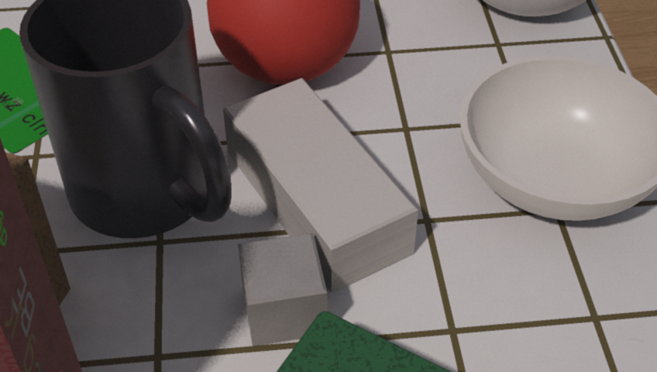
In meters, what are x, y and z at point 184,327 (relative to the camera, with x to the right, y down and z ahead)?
(-0.059, 0.057, 0.390)

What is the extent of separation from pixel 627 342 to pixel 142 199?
8.16 inches

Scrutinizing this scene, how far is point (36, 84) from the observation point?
1.227 ft

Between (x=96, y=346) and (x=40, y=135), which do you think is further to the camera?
(x=40, y=135)

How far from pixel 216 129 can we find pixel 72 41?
0.087 meters

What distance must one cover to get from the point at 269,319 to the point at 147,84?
10.1 centimetres

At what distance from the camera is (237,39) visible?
0.452m

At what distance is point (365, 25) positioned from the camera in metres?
0.525

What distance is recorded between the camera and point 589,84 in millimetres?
458

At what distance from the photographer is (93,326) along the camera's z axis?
1.282 feet

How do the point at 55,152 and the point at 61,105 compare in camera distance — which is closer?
the point at 61,105

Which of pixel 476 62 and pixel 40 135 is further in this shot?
pixel 476 62

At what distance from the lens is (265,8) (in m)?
0.441

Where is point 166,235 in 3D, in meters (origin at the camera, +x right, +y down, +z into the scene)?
(-0.071, 0.022, 0.424)

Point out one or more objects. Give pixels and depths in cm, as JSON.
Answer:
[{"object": "block", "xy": [321, 182], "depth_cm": 40.4}, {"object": "mug", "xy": [126, 113], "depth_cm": 37.0}]

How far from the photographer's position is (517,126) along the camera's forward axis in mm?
461

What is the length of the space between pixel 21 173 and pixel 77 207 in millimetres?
78

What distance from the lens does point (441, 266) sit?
411mm
